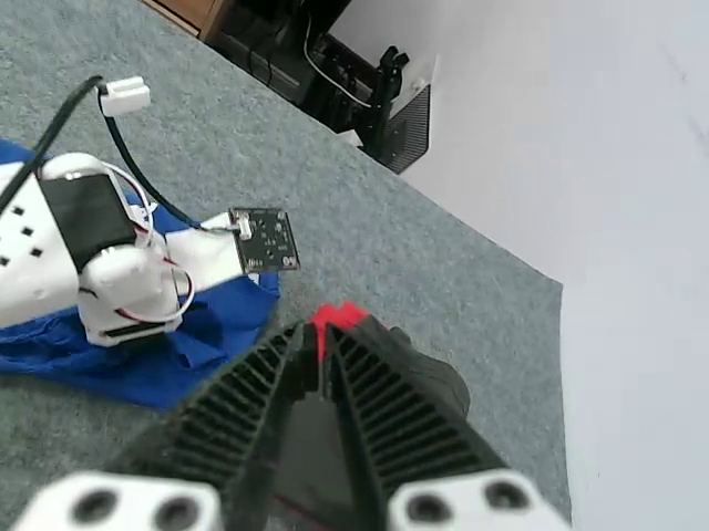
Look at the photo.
The spot at pixel x=557, y=285 — depth?
around 73.3 cm

Distance of the spot at pixel x=641, y=513 from camera < 40 cm? Write 1 for yes and 0 for no.
0

Depth of the spot at pixel x=365, y=102 from the viewer?
around 168.4 cm

Is the spot at pixel x=257, y=54 further back in the scene than the spot at pixel x=74, y=117? Write 1 for yes and 0 for no.
1

